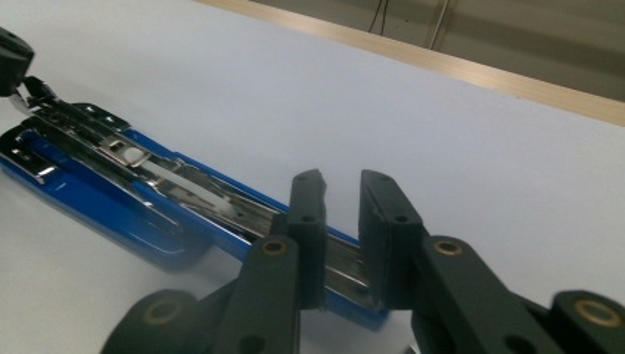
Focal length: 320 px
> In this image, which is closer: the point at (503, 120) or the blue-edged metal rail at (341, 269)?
the blue-edged metal rail at (341, 269)
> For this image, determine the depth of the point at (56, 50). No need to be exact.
27 centimetres
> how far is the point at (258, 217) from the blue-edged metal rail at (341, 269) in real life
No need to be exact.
5 centimetres
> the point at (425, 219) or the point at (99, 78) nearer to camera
the point at (425, 219)
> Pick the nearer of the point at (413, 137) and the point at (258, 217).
the point at (258, 217)
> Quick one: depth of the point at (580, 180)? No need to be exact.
21 centimetres
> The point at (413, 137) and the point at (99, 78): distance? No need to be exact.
24 centimetres
